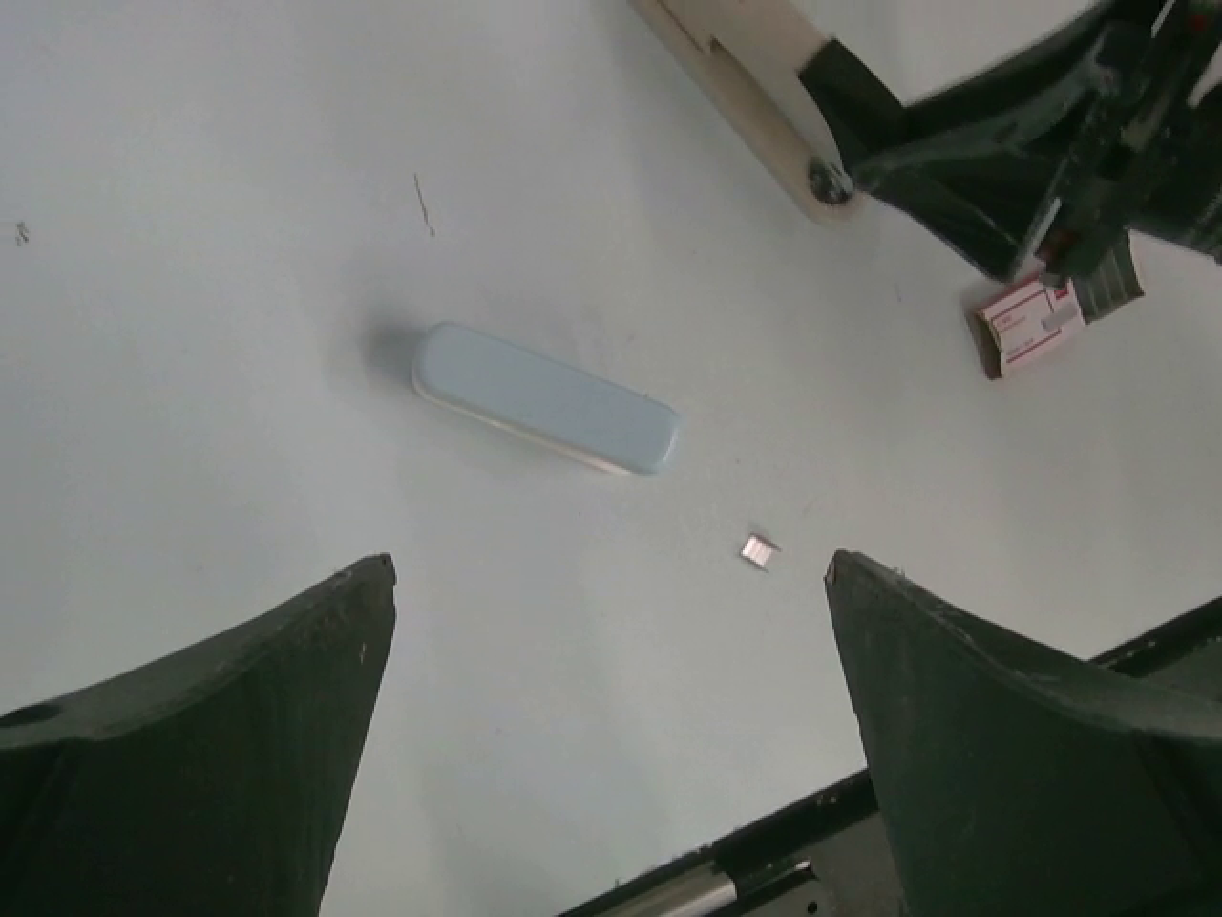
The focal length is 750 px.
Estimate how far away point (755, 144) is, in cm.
34.8
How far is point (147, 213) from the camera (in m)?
0.27
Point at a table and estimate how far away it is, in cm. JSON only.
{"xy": [191, 287], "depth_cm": 27.4}
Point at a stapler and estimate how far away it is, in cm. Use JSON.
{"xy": [768, 119], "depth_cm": 34.2}
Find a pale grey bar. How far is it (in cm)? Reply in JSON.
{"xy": [545, 398], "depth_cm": 27.6}
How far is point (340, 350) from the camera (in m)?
0.29
